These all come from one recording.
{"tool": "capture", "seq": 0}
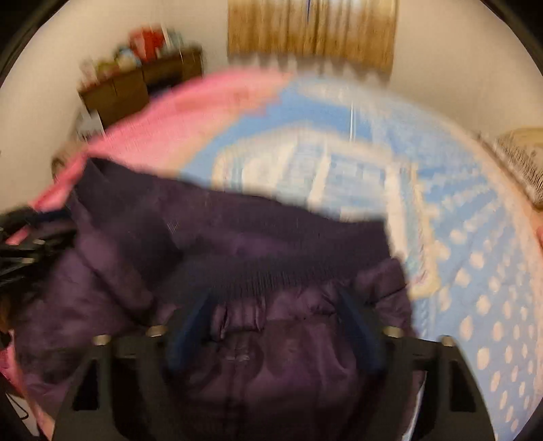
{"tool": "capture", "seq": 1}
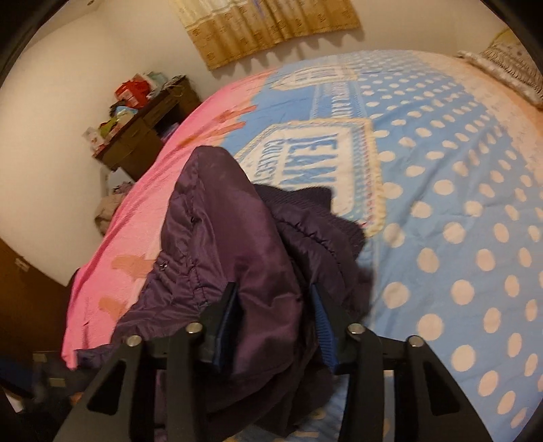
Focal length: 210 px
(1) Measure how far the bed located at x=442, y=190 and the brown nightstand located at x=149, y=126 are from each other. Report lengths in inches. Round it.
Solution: 76
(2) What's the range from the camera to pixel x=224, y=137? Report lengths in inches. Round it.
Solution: 22
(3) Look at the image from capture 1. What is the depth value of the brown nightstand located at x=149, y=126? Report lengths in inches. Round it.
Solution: 54
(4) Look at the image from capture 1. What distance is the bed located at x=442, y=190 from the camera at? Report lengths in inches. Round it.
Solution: 9
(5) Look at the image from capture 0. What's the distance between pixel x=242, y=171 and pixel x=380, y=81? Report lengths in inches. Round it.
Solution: 76
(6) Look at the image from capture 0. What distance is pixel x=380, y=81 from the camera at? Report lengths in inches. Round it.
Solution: 51
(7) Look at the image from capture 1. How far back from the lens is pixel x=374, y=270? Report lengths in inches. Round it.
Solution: 9
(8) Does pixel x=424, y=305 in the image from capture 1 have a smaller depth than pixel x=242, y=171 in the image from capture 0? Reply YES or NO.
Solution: YES.
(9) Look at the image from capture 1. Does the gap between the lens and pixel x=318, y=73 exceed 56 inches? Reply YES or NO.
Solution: NO.
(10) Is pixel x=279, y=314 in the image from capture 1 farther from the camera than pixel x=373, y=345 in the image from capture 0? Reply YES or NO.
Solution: YES.
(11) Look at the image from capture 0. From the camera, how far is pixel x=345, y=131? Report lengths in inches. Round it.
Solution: 16
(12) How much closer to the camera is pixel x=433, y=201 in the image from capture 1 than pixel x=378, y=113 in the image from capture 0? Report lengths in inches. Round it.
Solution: 12
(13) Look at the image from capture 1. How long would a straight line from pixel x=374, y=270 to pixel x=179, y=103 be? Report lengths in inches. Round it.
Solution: 86
